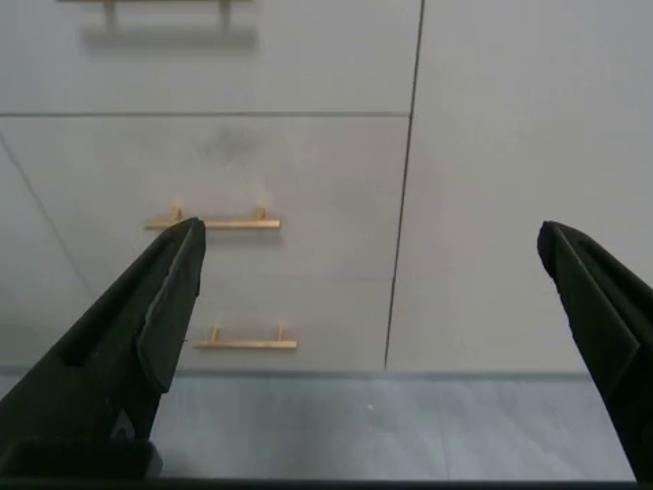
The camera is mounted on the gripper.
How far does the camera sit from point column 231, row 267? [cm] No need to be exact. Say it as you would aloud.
Fifty-eight centimetres.
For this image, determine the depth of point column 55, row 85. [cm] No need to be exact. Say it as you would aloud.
Forty-one centimetres.
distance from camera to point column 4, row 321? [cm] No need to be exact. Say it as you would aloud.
Seventy centimetres.
